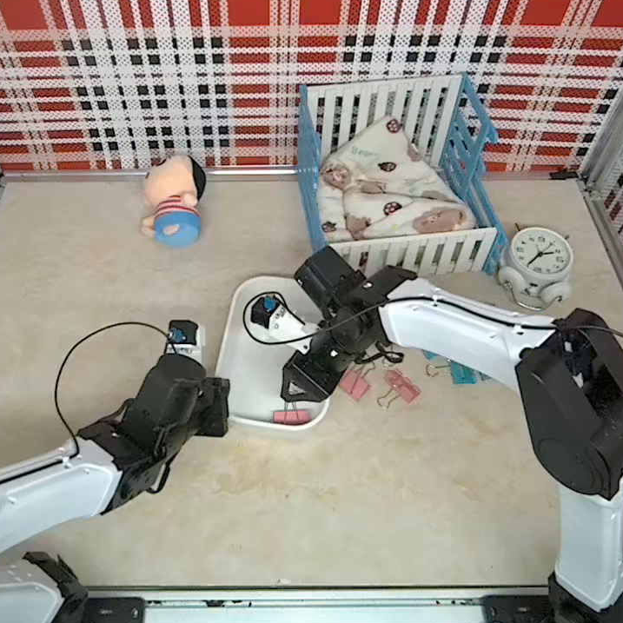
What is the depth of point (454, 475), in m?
0.86
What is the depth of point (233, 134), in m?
1.24
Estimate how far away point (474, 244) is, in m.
1.03
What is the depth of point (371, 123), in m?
1.15
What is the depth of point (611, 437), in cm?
50.9
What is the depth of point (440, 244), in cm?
102.2
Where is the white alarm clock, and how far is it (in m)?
(540, 266), 1.047 m
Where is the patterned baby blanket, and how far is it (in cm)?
(376, 185), 119.2 cm
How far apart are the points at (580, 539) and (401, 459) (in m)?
0.31
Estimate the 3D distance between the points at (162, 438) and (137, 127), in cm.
69.4
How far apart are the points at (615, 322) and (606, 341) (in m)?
0.02
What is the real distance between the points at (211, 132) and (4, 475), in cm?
83.0
